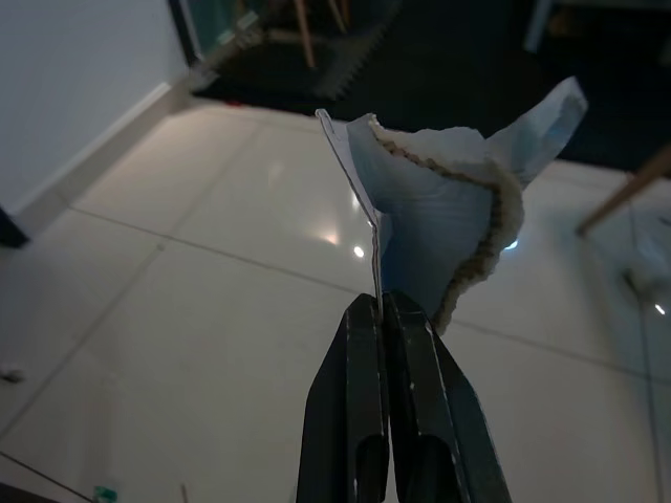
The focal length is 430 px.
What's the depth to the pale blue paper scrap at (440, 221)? Its depth is about 4.7 in.
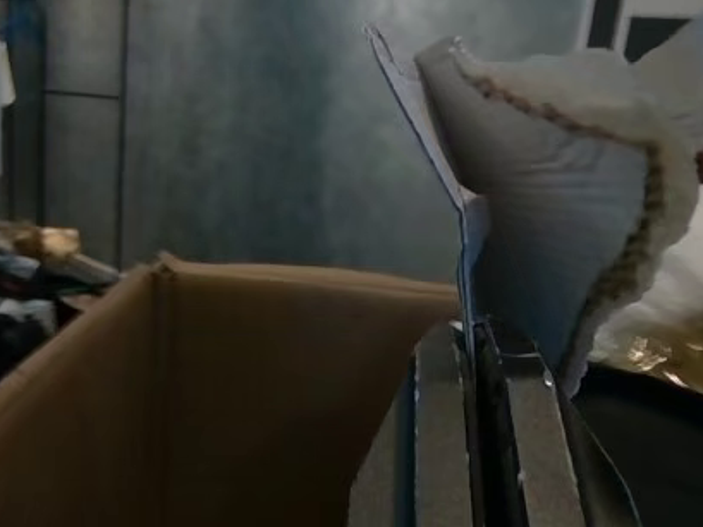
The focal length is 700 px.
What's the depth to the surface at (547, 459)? Its depth is about 2.8 in.
